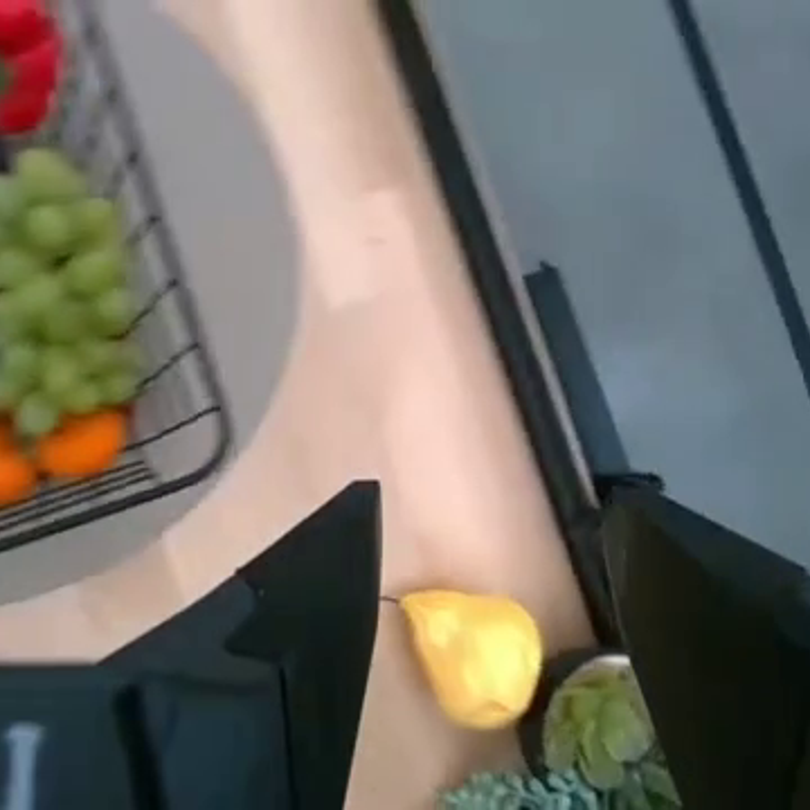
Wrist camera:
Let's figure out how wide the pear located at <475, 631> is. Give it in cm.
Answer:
7.0
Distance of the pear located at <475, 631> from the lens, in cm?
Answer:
43.1
